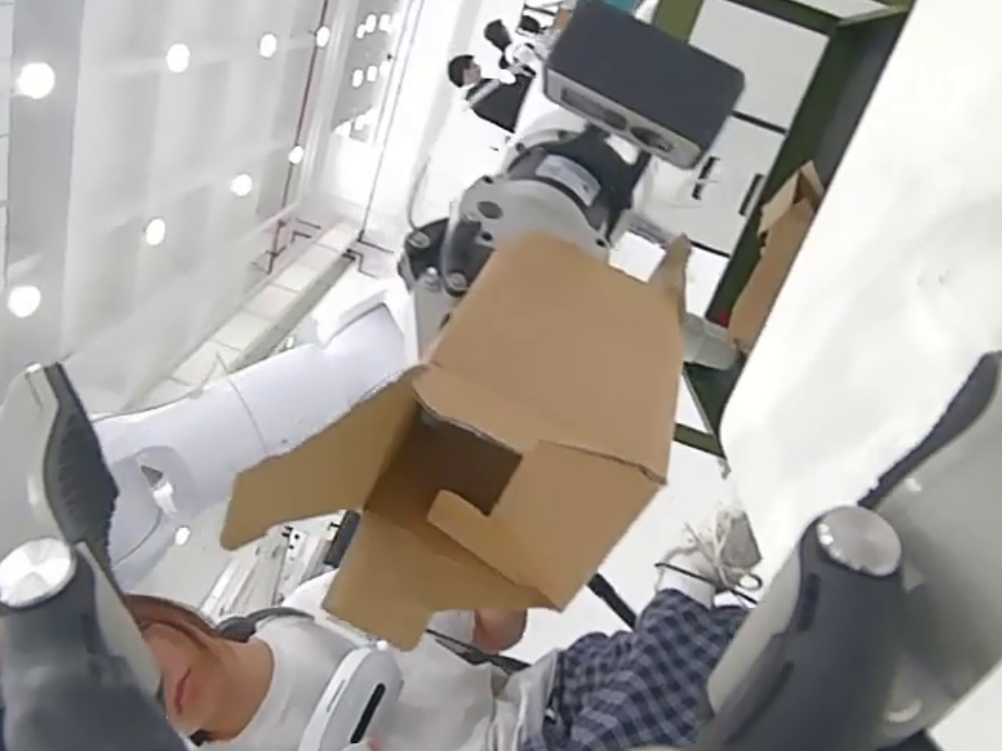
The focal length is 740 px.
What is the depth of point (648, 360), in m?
0.252
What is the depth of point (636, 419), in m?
0.229
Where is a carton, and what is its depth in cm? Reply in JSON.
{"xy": [556, 363], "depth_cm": 23.8}
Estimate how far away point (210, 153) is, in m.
6.197
